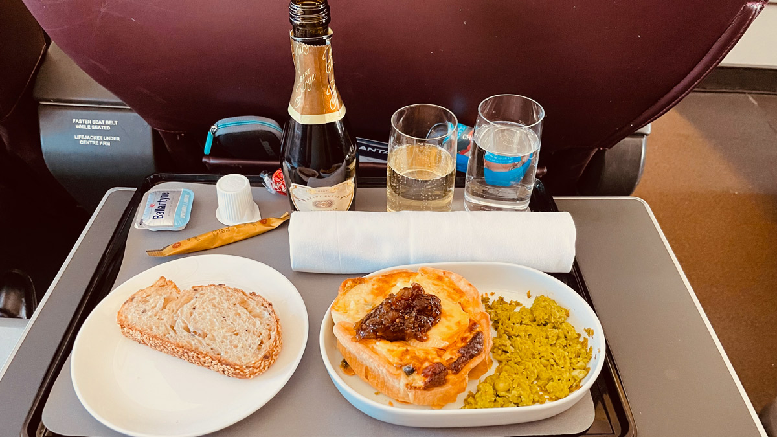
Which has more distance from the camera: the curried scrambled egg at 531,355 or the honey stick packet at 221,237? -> The honey stick packet.
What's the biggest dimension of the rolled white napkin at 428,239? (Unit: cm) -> 20.6 cm.
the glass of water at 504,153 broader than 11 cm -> No.
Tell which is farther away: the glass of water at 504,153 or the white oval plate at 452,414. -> The glass of water.
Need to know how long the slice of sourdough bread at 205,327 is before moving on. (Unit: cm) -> 10.8 cm.
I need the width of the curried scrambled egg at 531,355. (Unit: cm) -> 8.1 cm.
